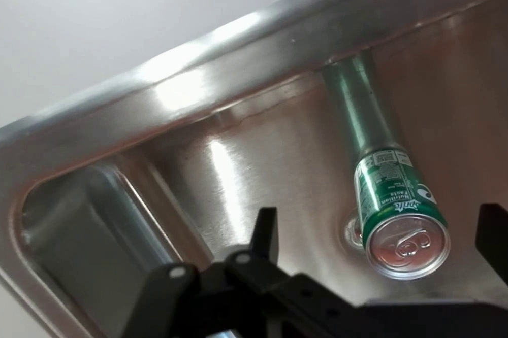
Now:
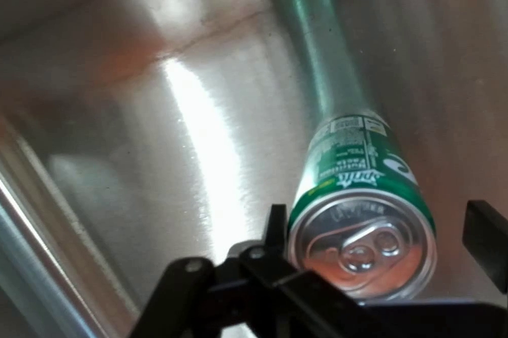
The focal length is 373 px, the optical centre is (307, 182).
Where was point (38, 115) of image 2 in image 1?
[165, 162]
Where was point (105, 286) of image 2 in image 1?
hidden
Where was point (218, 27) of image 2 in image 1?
[291, 101]
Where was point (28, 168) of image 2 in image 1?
[161, 198]
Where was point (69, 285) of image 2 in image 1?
hidden
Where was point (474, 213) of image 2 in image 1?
on the gripper
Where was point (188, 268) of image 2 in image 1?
on the gripper
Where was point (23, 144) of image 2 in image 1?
[156, 182]
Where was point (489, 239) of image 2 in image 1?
on the gripper
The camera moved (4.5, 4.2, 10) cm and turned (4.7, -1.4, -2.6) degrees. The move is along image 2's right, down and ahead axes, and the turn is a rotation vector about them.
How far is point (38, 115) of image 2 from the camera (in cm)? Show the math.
In image 1: (165, 162)
Lens distortion: small
Corrected for the turn = (165, 162) rotated by (-4.7, 1.4, 2.6) degrees = (176, 187)
Shift in x = 176 - 38 = 138 px
Pixels from centre = 176 - 307 = -131 px
Depth = (focal length · move right - pixels from centre · move ahead) / shift = (373 · 4.5 - (-131) · 10) / 138 = (1678.5 - (-1310)) / 138 = 2988.5 / 138 = 21.7 cm
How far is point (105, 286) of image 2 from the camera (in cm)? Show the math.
In image 1: hidden, so can't triangulate
Depth by eye ≈ 24.2 cm
